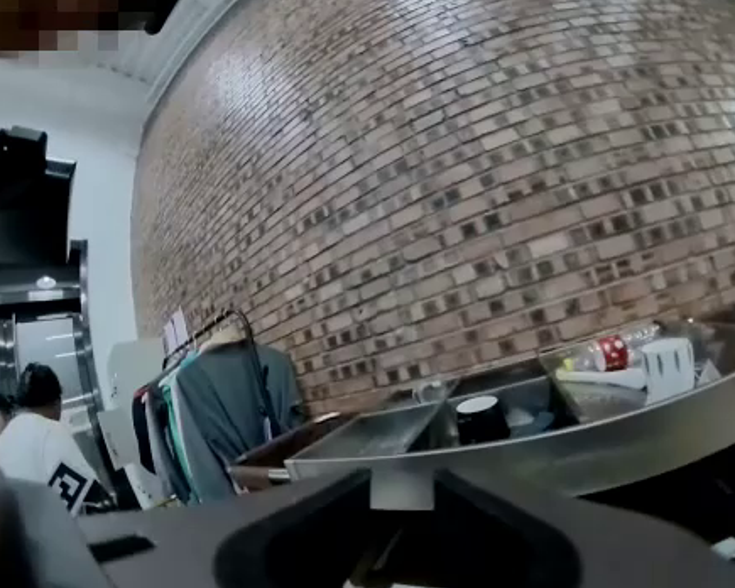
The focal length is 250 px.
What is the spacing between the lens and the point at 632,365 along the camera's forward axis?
0.361m

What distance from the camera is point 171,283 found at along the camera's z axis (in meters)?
1.740

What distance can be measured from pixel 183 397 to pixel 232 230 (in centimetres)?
89.5

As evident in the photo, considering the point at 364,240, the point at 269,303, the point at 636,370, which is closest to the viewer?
the point at 636,370

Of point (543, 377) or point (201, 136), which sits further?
point (201, 136)

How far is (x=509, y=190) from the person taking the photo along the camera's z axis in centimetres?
65.9

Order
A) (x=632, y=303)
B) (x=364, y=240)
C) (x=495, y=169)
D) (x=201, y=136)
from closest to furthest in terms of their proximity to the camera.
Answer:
(x=632, y=303) → (x=495, y=169) → (x=364, y=240) → (x=201, y=136)

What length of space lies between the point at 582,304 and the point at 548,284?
0.109 m

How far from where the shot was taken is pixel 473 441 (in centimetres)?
32.6

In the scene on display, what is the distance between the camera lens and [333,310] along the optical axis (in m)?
0.942

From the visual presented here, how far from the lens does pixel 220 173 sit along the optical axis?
4.684 ft

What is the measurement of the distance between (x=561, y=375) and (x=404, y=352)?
1.524 ft

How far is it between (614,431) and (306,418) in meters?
1.039

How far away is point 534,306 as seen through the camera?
607 millimetres

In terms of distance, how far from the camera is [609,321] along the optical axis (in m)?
0.501

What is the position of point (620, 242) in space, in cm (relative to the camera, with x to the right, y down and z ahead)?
(66.3, -17.2, 49.7)

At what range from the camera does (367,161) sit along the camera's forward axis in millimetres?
902

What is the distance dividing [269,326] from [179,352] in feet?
2.024

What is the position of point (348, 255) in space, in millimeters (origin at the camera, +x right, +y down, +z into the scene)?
(-66, -134, 917)

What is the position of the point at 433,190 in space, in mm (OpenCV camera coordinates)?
(197, -329, 773)

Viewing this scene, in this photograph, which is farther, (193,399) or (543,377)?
(193,399)

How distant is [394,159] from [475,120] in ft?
0.957
